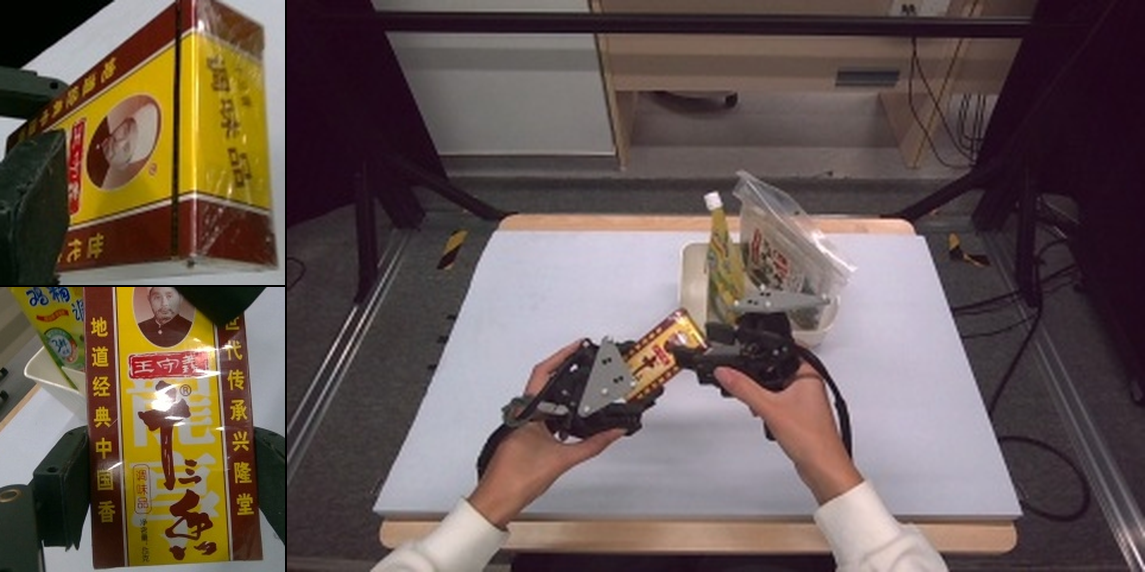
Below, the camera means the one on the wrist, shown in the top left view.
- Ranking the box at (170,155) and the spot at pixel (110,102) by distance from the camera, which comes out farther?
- The spot at pixel (110,102) is deeper.
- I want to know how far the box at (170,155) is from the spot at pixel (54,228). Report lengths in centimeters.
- Looks like 2.7 centimeters.
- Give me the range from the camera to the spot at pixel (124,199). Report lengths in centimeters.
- It's 10.4 centimeters away.
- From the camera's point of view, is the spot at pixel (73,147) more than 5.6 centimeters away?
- yes
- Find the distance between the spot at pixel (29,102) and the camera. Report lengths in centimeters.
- It's 15.8 centimeters away.
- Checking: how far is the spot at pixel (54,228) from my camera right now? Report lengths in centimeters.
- Around 8.4 centimeters.
